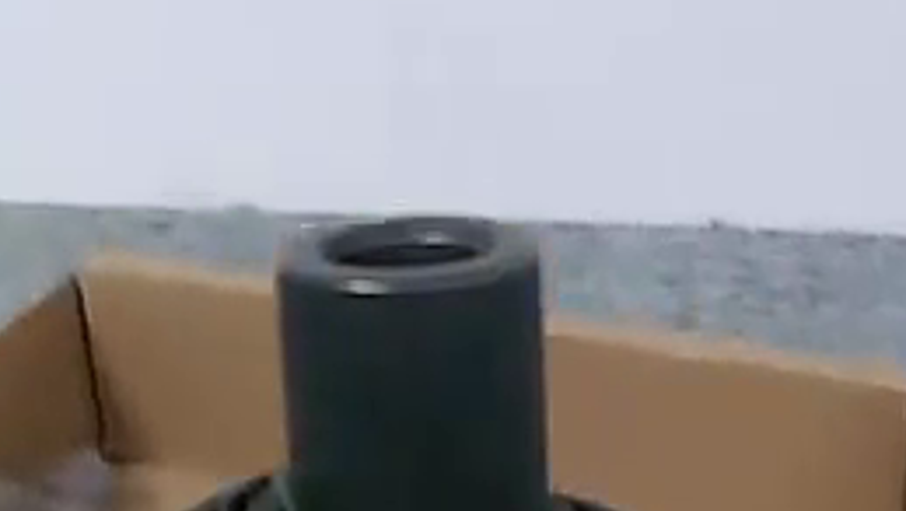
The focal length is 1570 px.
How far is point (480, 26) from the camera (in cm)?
37.3
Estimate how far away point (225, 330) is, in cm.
28.5
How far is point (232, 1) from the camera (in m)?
0.387
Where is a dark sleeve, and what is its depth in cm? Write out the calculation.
Position in the image: (411, 400)
Endpoints: (285, 498), (550, 480)
Size in the image = sqrt((550 - 285)**2 + (498 - 480)**2) = 266 px
Physical size ~ 1.9 cm
Distance from the camera = focal length * physical size / size in the image = 1570 * 1.9 / 266 = 11.2 cm
